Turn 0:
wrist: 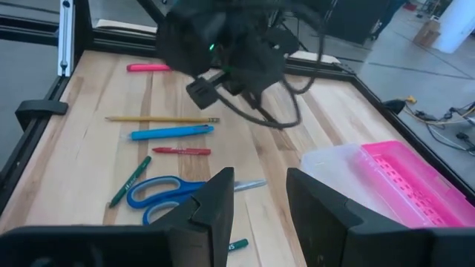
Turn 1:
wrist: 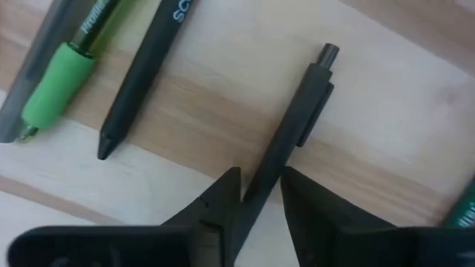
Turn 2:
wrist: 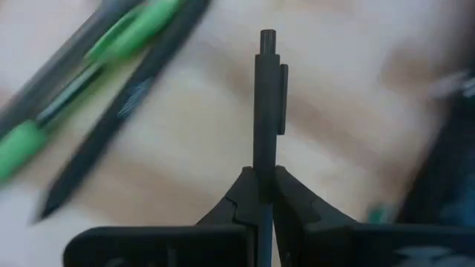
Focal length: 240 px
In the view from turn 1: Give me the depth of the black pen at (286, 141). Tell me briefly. Maybe 10.2 cm.
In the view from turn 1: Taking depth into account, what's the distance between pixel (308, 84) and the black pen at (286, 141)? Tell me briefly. Roughly 2.5 cm in a straight line.
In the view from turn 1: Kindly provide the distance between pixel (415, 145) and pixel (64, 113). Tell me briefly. 15.7 cm or so.
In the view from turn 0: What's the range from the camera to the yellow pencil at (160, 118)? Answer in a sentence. The yellow pencil at (160, 118) sits about 41.4 cm away.
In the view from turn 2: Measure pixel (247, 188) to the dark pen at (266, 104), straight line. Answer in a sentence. They're about 3.5 cm apart.
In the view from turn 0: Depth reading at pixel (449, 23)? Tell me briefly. 412.8 cm, roughly.
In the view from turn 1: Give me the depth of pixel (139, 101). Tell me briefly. About 9.5 cm.
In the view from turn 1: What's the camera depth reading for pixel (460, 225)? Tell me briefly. Estimated at 11.6 cm.
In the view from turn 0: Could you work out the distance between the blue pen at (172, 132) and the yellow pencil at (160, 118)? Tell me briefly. About 4.5 cm apart.
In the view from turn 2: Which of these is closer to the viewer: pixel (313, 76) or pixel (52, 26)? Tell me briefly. pixel (52, 26)
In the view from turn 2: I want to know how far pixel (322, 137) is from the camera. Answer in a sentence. Its depth is about 14.3 cm.
